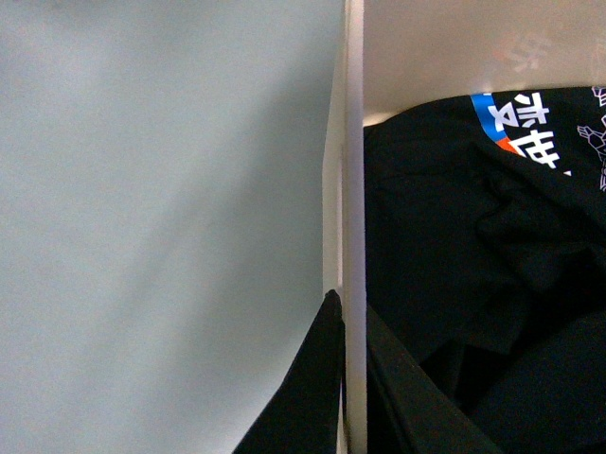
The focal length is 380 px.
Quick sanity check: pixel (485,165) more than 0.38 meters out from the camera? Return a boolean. False
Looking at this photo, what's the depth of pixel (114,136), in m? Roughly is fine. Its depth is about 0.33 meters.
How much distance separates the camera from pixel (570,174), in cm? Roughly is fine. The camera is 23 centimeters from pixel (570,174).
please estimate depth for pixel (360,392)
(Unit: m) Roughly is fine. Around 0.07 meters.
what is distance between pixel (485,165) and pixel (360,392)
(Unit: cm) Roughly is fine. That's roughly 21 centimeters.
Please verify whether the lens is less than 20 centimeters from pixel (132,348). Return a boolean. False
